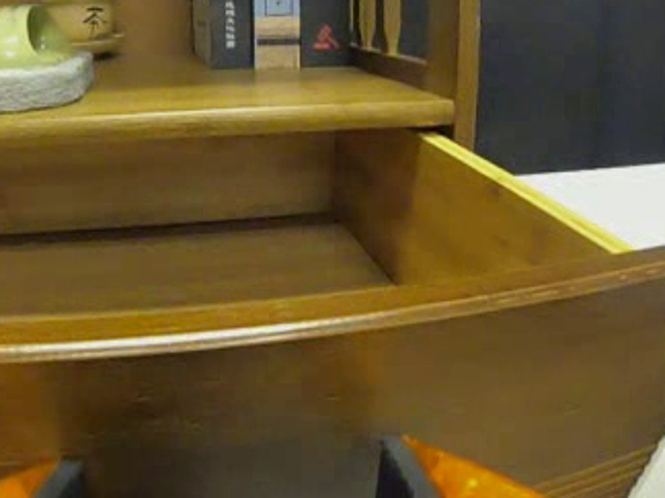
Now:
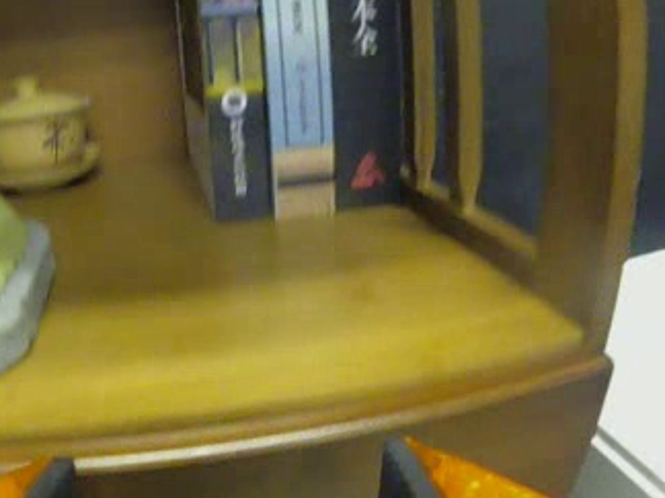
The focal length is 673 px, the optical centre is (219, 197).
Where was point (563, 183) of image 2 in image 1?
[431, 3]
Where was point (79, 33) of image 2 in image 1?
out of view
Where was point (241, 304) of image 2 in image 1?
[221, 88]
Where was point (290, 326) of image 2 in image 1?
[251, 93]
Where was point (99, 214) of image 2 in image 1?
[123, 68]
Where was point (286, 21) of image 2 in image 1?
out of view
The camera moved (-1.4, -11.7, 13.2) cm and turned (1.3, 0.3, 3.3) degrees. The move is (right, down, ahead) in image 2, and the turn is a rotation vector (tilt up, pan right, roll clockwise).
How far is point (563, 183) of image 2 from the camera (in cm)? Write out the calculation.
Same point in image 1: (431, 3)
Lens distortion: too large to triangulate
Estimated depth ≈ 22.0 cm
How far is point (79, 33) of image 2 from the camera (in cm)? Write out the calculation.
Same point in image 1: out of view, so can't triangulate
Estimated depth ≈ 52.6 cm
